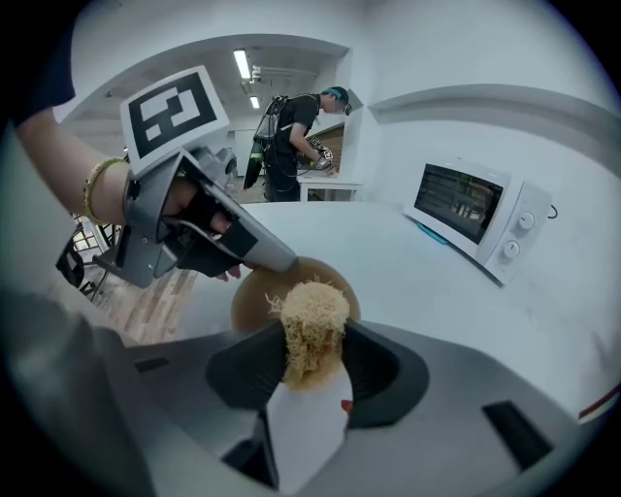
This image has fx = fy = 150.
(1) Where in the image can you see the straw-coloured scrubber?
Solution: (311,315)
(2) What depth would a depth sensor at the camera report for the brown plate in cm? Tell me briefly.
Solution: In camera coordinates, the brown plate has a depth of 13.9 cm.
